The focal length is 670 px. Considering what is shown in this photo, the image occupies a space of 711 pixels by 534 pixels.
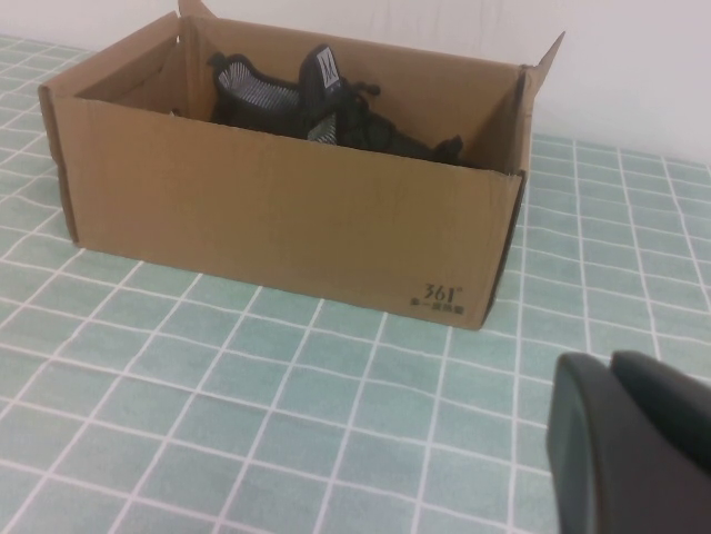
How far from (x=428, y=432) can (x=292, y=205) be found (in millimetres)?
170

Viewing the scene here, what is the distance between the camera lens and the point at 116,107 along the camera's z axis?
434 mm

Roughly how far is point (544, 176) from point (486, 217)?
293mm

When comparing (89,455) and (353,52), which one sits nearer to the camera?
(89,455)

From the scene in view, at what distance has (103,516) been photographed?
336mm

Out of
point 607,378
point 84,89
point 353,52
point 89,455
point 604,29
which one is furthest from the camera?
point 604,29

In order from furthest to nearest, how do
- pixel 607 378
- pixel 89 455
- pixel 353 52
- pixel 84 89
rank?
pixel 353 52, pixel 84 89, pixel 89 455, pixel 607 378

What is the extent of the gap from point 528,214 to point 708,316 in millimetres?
175

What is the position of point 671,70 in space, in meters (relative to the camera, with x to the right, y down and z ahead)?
(0.329, -0.217, 0.701)

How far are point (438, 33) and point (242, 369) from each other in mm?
485

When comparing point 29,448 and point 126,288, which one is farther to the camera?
point 126,288

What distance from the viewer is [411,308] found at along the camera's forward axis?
0.475 meters

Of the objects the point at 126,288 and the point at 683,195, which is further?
the point at 683,195

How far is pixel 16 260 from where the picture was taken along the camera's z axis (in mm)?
513

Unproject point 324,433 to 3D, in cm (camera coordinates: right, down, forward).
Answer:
(-1.6, 8.8, 39.0)

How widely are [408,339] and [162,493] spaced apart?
18.9 centimetres

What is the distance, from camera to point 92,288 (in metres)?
0.485

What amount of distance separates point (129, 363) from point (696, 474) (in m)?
0.390

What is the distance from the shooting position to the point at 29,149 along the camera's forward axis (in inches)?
26.04

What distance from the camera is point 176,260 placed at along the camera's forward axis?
0.503 metres

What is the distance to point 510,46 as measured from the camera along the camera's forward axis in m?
0.732

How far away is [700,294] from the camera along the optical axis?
52.8 centimetres

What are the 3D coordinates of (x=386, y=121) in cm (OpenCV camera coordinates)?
(2.8, -13.6, 57.9)
